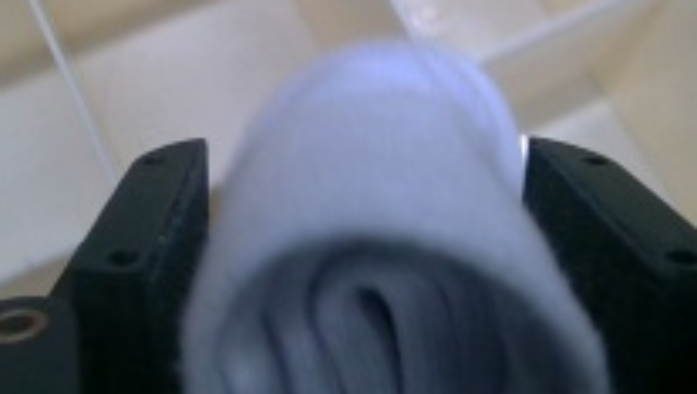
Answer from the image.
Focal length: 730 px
* **which nearer the spot at pixel (627, 375) or the spot at pixel (671, 75):** the spot at pixel (627, 375)
* **which nearer the spot at pixel (607, 237) or the spot at pixel (244, 18):** the spot at pixel (607, 237)
* **which nearer the spot at pixel (607, 207) or the spot at pixel (553, 28):** the spot at pixel (607, 207)
* **depth at the spot at pixel (641, 170):** 17.8 centimeters
